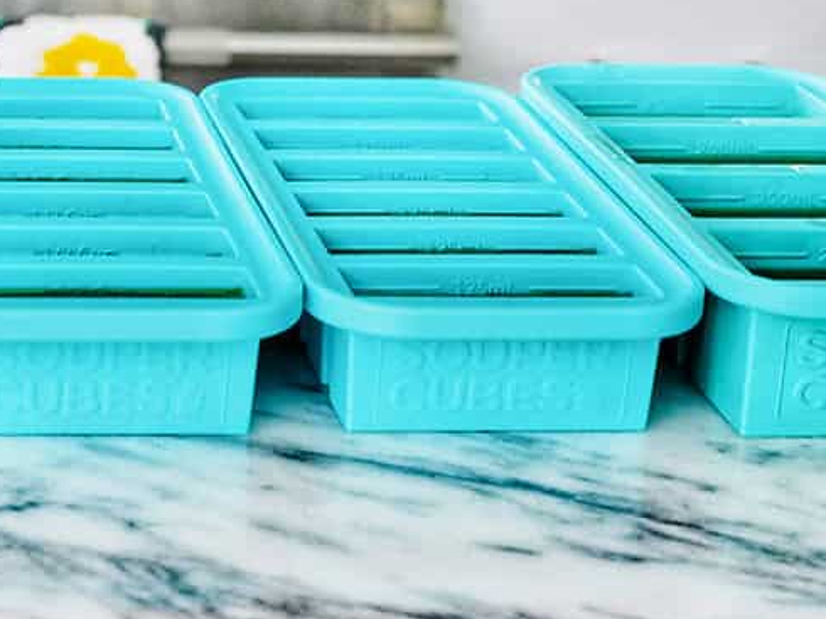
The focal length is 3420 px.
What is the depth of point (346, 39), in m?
2.635
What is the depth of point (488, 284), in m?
1.298
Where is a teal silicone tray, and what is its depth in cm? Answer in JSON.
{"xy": [454, 257], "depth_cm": 132.4}
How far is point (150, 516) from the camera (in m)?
1.232
